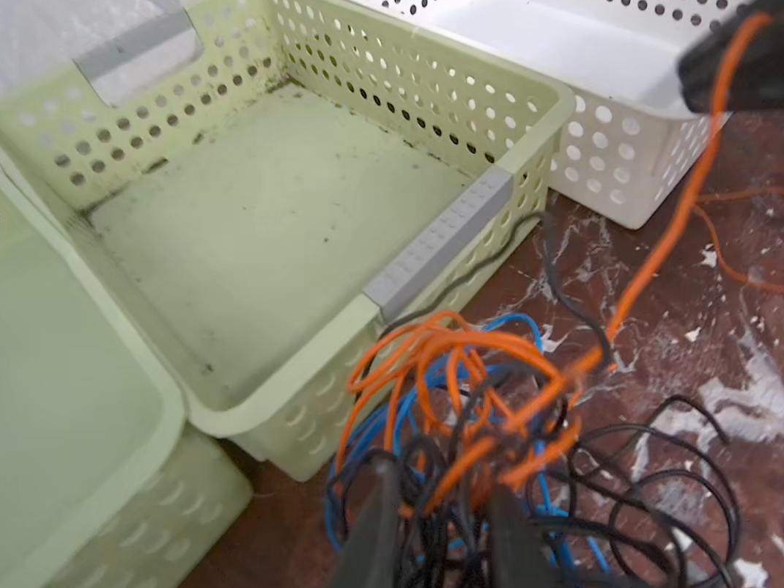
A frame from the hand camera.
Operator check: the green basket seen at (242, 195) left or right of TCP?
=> That's left.
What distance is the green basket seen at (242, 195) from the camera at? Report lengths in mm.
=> Maybe 343 mm.
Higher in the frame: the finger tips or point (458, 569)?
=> In the frame, the finger tips appear higher than point (458, 569).
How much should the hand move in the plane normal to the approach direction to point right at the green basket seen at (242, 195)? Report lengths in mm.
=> You'd move 140 mm to the left and 46 mm down.
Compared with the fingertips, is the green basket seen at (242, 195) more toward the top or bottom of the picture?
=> The green basket seen at (242, 195) is closer to the top edge than the fingertips.
